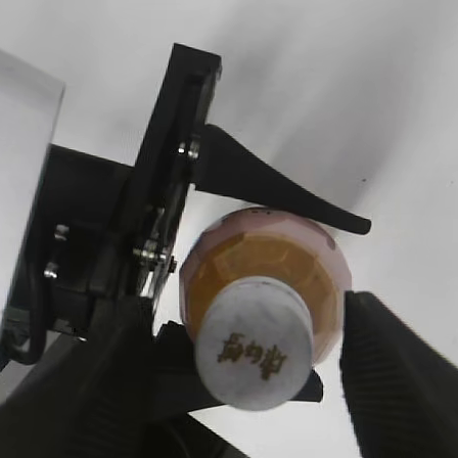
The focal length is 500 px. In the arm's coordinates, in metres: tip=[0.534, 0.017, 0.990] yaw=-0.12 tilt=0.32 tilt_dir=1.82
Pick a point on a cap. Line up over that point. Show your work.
Cap: pixel (254, 345)
Spot straight below the gripper: (249, 331)
Gap right in the image ≈ 0.001 m
Gap up in the image ≈ -0.004 m
Image right, in the arm's axes = (cos(yaw), sin(yaw)) = (cos(-0.12), sin(-0.12)) = (0.993, -0.120)
Image up, in the arm's axes = (-sin(yaw), cos(yaw)) = (0.120, 0.993)
Move = gap right × image right + gap up × image up = 0.001 × (0.993, -0.120) + (-0.004) × (0.120, 0.993) = (0.001, -0.004) m
Target = tip + move = (0.534, 0.017) + (0.001, -0.004) = (0.535, 0.013) m
Length of the move = √(0.001² + (-0.004)²) = 0.004 m
Lined up already (within 0.02 m)? 0.004 < 0.02, so yes
